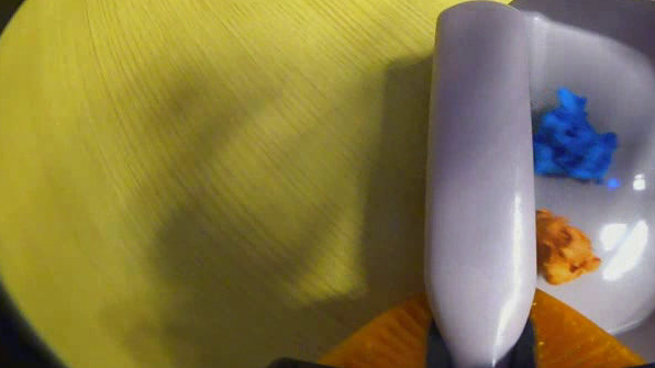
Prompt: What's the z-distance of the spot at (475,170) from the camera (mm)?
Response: 101 mm

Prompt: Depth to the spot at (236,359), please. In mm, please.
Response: 164 mm

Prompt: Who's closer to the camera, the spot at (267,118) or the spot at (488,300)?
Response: The spot at (488,300)

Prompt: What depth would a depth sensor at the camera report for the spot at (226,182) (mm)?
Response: 170 mm

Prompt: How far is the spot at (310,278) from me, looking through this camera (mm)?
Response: 160 mm

